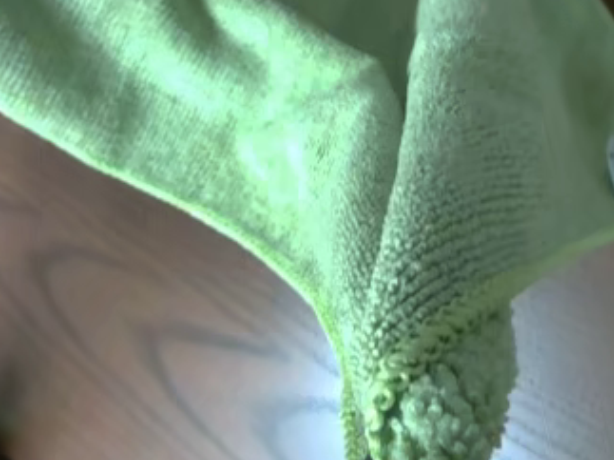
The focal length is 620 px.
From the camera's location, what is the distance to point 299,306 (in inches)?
13.15

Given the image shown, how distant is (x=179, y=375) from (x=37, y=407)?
14.1 centimetres

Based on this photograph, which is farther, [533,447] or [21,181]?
[21,181]

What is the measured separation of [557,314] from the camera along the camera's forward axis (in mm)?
256

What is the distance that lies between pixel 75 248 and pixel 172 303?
0.295ft

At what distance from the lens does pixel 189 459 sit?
0.384 metres

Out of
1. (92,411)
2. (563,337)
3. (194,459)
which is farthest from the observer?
(92,411)

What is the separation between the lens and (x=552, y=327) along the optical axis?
25.7cm

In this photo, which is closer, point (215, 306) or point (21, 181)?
point (215, 306)

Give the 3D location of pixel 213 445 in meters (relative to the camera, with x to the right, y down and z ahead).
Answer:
(-0.053, 0.127, 0.373)

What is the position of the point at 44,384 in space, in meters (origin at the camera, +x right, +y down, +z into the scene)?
(-0.177, 0.107, 0.458)

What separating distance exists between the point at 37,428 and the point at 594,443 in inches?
15.01

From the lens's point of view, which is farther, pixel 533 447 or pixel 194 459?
pixel 194 459

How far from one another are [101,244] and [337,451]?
8.01 inches

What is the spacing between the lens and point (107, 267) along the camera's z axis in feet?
1.367

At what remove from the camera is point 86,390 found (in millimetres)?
434

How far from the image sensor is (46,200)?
1.469 feet

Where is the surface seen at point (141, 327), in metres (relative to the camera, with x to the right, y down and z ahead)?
(-0.099, 0.061, 0.402)

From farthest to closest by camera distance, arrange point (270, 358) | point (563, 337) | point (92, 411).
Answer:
point (92, 411), point (270, 358), point (563, 337)

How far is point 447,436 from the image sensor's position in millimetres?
76

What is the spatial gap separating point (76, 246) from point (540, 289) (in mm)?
304

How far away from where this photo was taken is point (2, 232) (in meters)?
0.477

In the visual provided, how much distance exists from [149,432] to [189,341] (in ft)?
0.231
